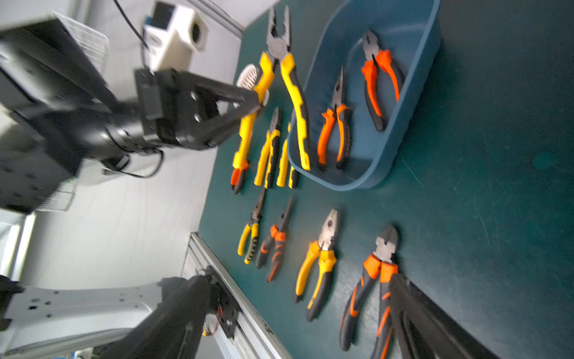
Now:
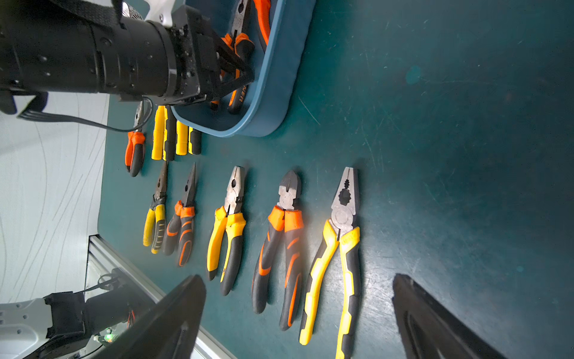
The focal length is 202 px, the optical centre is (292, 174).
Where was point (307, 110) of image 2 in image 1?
[411, 172]
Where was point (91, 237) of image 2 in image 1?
[192, 233]
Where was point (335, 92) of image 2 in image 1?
[444, 161]
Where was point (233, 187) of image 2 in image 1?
[329, 226]
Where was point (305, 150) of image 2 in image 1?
[406, 209]
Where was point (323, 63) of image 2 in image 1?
[432, 132]
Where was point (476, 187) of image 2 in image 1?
out of view
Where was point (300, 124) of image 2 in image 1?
[403, 183]
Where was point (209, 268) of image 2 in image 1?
[297, 292]
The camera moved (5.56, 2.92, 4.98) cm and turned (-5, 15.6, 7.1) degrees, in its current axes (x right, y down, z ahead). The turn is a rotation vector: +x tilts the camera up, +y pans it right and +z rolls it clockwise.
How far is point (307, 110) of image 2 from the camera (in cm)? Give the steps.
In image 1: (411, 172)
Lens distortion: small
Corrected for the turn = (411, 172) rotated by (5, -15.6, -7.1) degrees = (344, 145)
Parallax in x = 344 - 307 = 37 px
Pixels from centre = 344 - 292 = 52 px
Depth = (focal length · move right - pixels from centre · move ahead) / parallax = (202 · 5.56 - 52 · 4.98) / 37 = (1123.12 - 258.96) / 37 = 864.16 / 37 = 23.4 cm
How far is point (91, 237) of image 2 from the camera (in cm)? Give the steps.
In image 1: (192, 233)
Lens distortion: small
Corrected for the turn = (192, 233) rotated by (5, -15.6, -7.1) degrees = (124, 241)
Parallax in x = 124 - 91 = 33 px
Pixels from centre = 124 - 292 = -168 px
Depth = (focal length · move right - pixels from centre · move ahead) / parallax = (202 · 5.56 - (-168) · 4.98) / 33 = (1123.12 - (-836.64)) / 33 = 1959.76 / 33 = 59.4 cm
